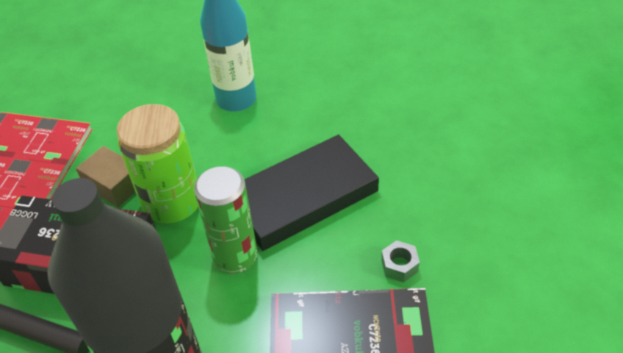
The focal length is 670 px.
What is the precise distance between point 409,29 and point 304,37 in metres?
0.168

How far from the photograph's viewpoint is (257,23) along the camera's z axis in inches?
43.05

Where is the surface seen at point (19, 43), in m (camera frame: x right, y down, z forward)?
(-0.473, -0.216, 1.085)

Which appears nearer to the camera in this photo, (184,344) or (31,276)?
(184,344)

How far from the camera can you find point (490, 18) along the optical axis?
107.7cm

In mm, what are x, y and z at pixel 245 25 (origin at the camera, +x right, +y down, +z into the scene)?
(-86, -197, 875)

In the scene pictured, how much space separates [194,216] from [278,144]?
157mm

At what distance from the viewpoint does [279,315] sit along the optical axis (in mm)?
726

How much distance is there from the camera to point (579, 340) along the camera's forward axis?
70.5 centimetres

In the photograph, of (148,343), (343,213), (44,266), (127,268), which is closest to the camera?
(127,268)

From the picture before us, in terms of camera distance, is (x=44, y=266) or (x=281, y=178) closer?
(x=44, y=266)

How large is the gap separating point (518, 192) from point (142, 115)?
0.466 meters

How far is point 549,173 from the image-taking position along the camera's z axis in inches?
33.77

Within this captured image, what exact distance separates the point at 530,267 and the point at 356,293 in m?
0.204

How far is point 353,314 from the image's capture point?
2.373 feet

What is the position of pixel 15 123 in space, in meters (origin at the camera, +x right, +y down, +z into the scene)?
(-0.417, -0.075, 0.943)

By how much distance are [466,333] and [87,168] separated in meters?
0.500

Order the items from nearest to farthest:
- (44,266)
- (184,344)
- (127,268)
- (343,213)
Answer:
(127,268), (184,344), (44,266), (343,213)

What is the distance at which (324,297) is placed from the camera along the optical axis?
739 millimetres

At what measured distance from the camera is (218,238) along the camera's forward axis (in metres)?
0.722

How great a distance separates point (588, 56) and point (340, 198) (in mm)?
475

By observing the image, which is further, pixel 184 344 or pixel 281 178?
pixel 281 178

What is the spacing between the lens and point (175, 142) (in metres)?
0.748
